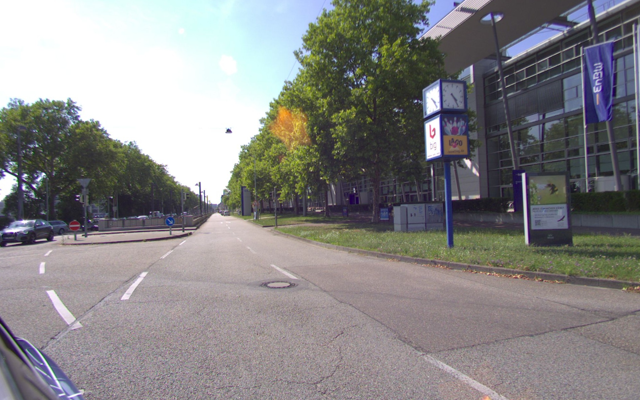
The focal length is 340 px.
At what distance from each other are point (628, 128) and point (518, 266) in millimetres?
35713

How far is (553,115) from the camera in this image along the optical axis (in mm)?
33573

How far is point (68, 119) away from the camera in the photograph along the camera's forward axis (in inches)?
1778

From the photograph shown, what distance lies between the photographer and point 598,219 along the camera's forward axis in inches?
689

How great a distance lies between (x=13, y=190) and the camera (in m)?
40.4

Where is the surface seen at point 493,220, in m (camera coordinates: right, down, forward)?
(12.27, 1.41, 24.01)

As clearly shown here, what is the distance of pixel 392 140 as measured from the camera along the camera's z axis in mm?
19816

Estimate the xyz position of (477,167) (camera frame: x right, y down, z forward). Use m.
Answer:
(19.08, -3.89, 41.09)

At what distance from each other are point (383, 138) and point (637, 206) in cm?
1286

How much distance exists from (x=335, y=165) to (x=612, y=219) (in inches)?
577

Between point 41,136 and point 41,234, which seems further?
point 41,136

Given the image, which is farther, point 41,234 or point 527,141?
point 527,141

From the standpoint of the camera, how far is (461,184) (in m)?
43.8

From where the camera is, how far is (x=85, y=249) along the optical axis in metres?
16.7

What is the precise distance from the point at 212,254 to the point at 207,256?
16.5 inches

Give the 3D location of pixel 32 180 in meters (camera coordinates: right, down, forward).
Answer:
(-35.50, -2.38, 40.86)

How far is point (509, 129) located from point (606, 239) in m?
21.1

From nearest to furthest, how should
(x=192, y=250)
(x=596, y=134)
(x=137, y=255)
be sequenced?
(x=137, y=255)
(x=192, y=250)
(x=596, y=134)

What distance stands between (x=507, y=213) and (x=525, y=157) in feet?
55.0

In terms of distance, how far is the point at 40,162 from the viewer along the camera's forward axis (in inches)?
1711

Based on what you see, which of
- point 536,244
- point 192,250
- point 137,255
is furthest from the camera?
point 192,250

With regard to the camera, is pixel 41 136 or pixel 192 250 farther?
pixel 41 136

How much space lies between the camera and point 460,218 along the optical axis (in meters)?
27.2
